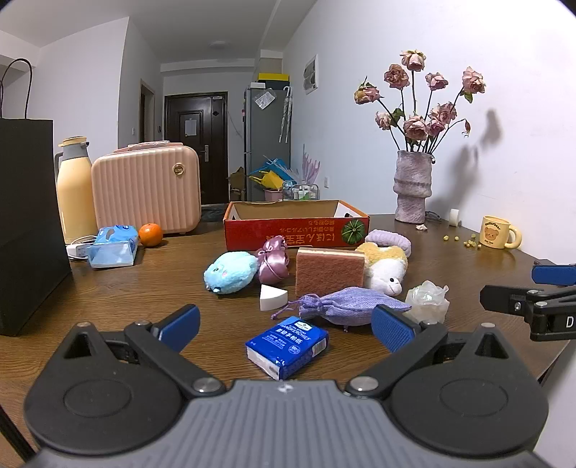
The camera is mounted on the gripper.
Q1. depth from camera for the blue handkerchief pack at (288, 345)
In mm, please.
A1. 252 mm.

Q2. I'd like the distance from the camera to the pink sponge at (329, 270). In mm, please.
A2. 371 mm.

Q3. I want to know how far the white wedge at (272, 296) is from the camera. In mm, please.
A3. 357 mm.

Q4. How far away from the viewer does the red cardboard box at (295, 230) sit in mm?
A4. 572 mm.

Q5. Please verify whether the lens is less than 400 mm from the yellow flask at (73, 187).
A5. No.

